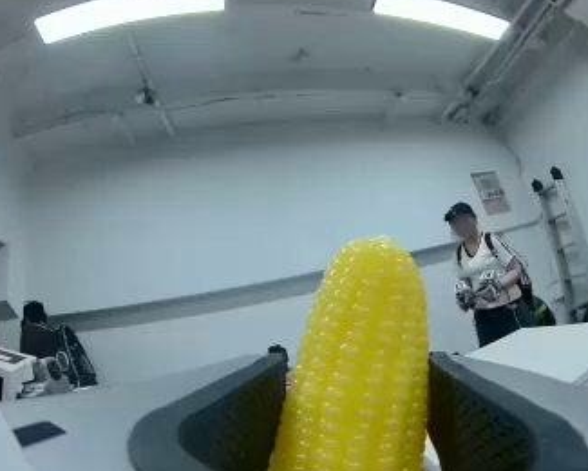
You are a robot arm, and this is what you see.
Question: Between pixel (563, 301) and pixel (525, 201), which is nearer the lens? Use a full sentence.
Answer: Pixel (525, 201) and pixel (563, 301) differ in depth, and the closer of them is pixel (563, 301).

Question: What's the camera's distance to pixel (275, 167), in metres? Use a full sentence.
Answer: The distance between the lens and pixel (275, 167) is 2.61 meters.

Question: Identify whichever of pixel (458, 180) and pixel (270, 19) lies farther from the camera. Use a full sentence.
Answer: Of pixel (458, 180) and pixel (270, 19), the more remote from the camera is pixel (458, 180).

Question: Work out how far pixel (275, 167) is from pixel (525, 201). (Unit: metres) Use a full sentence.
Answer: A string stretched from pixel (275, 167) to pixel (525, 201) would measure 2.91 meters.

Question: How far is pixel (210, 134) away from pixel (563, 301), in metres? Use a full sentence.
Answer: A string stretched from pixel (210, 134) to pixel (563, 301) would measure 4.27 meters.

Question: How far back from the lens is pixel (315, 205), in metres? Use a full sentence.
Answer: The camera sees pixel (315, 205) at a depth of 2.50 meters.

